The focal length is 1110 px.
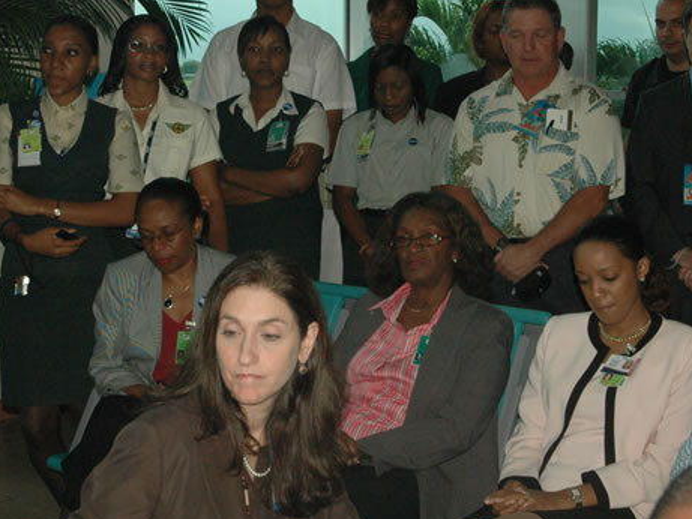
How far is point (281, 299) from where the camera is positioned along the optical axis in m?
2.23

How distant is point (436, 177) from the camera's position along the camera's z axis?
4.93 metres

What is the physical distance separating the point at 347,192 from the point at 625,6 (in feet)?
19.5

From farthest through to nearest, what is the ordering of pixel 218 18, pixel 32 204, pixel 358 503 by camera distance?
1. pixel 218 18
2. pixel 32 204
3. pixel 358 503

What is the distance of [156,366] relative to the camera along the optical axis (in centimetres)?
353

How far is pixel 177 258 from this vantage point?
138 inches

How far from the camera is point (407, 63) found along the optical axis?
501 cm

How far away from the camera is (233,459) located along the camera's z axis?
207cm

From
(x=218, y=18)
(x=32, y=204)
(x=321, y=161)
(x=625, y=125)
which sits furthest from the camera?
(x=218, y=18)

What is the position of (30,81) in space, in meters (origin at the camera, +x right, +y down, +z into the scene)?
(-1.43, -0.81, 4.95)

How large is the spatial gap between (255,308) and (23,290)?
1884mm

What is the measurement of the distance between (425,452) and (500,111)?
1.51 metres

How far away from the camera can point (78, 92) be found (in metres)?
4.00

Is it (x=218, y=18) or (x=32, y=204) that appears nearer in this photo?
(x=32, y=204)

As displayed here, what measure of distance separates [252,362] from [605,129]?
222 centimetres

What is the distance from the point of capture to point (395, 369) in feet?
10.9

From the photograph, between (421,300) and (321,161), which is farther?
(321,161)

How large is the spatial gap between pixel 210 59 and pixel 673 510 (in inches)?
189

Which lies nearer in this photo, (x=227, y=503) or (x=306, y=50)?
(x=227, y=503)

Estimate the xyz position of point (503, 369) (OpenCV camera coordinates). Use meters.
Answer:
(0.44, 0.31, 3.14)

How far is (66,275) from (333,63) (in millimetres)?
2021

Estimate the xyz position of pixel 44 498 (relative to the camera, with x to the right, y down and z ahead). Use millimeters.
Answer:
(-1254, 995, 4592)

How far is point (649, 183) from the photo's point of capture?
4.03m
